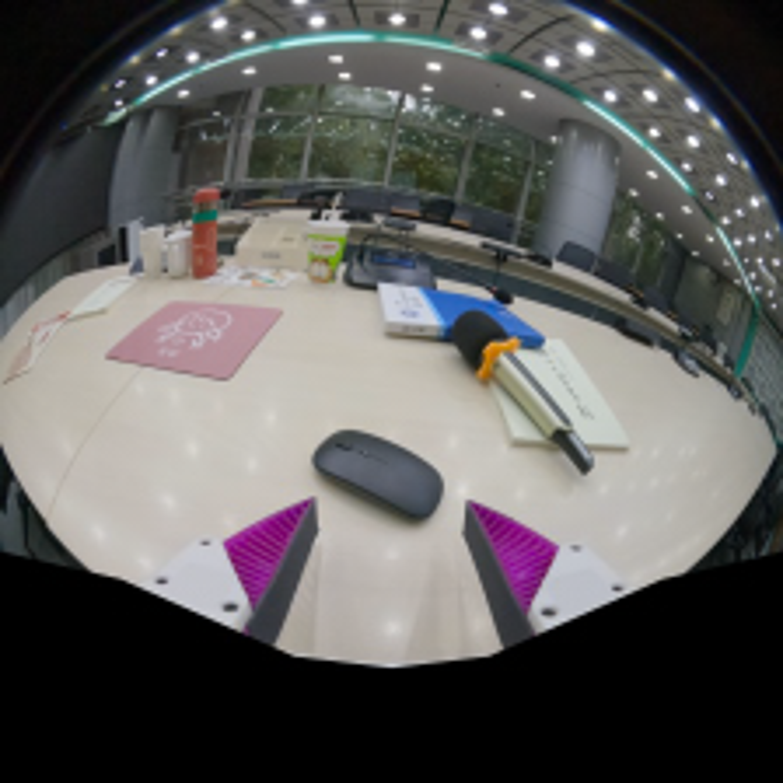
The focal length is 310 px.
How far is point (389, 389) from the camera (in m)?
0.361
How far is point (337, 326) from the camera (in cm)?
47.2
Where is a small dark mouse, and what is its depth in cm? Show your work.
Pixel: (372, 466)
Opposite edges: (325, 442), (437, 498)
Span in the image = √((437 - 325)² + (498 - 442)²) = 125 px
Real span ≈ 10.4 cm
Depth = focal length × real span / span in the image = 310 × 10.4 / 125 = 25.8 cm
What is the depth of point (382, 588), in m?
0.177
